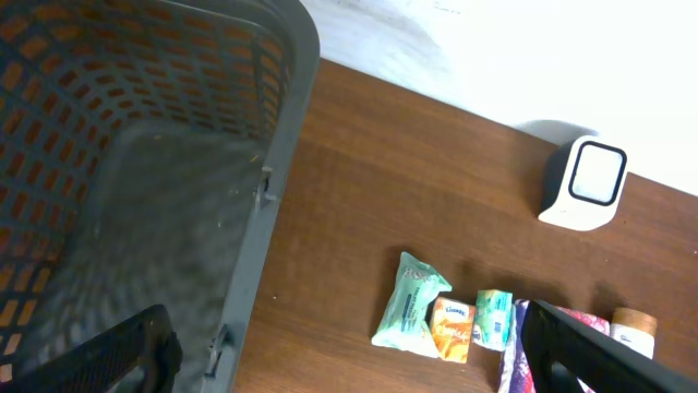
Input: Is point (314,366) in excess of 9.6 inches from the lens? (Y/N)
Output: Y.
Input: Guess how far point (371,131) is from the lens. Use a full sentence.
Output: The photo places point (371,131) at a depth of 22.2 inches.
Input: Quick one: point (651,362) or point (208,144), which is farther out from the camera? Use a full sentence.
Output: When point (208,144) and point (651,362) are compared by camera distance, the farther is point (208,144).
